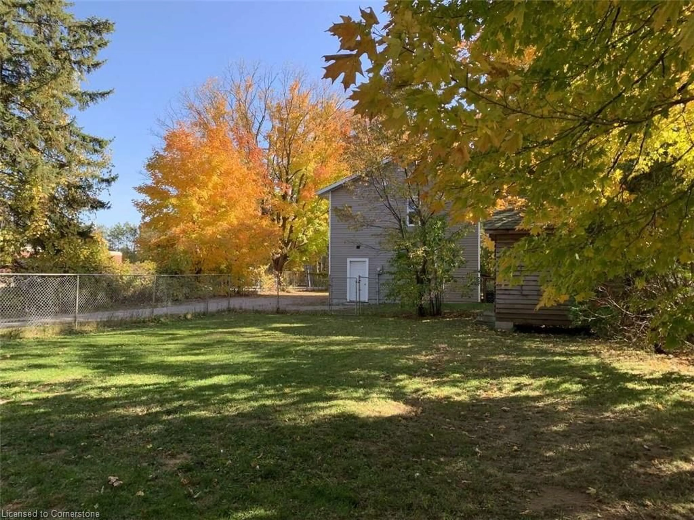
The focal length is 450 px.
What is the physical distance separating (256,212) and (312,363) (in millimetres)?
18084

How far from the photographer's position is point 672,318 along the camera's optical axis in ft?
10.6

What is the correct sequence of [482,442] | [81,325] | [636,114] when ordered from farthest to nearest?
[81,325] → [482,442] → [636,114]

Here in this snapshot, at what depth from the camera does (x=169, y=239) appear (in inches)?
862

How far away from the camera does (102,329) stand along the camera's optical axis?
12156 mm

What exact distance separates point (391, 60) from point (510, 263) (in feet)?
6.59

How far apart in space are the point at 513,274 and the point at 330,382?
3.27 meters

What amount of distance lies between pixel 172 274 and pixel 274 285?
960 centimetres

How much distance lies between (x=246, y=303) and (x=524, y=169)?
732 inches

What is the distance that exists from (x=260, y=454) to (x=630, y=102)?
12.3 feet

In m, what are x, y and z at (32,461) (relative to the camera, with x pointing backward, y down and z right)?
(-3.56, 1.58, -2.47)

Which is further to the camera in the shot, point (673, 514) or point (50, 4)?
point (50, 4)

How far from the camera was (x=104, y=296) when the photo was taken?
1350 cm

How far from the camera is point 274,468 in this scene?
351 cm

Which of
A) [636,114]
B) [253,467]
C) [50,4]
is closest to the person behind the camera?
[636,114]

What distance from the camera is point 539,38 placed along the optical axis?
10.00 ft

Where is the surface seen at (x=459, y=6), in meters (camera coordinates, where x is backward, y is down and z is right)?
(-2.79, -1.56, 0.69)

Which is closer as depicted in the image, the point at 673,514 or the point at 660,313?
the point at 673,514

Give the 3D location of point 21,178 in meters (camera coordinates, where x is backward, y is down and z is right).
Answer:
(-16.72, -3.00, -11.99)

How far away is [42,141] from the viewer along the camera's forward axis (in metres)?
18.2

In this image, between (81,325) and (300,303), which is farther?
(300,303)

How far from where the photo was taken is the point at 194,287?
17.4 metres

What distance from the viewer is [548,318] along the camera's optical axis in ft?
38.3
